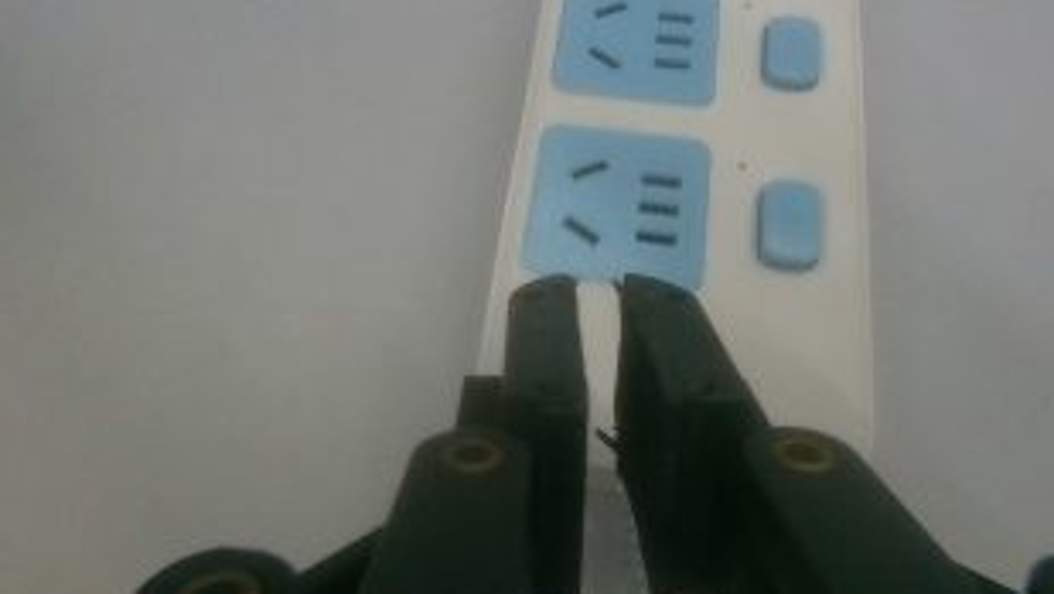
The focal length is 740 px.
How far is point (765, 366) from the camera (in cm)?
13.4
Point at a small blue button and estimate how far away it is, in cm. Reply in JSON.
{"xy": [789, 199], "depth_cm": 14.5}
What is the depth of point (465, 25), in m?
0.202
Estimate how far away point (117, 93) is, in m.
0.194
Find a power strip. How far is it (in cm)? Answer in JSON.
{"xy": [690, 141], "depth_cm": 15.2}
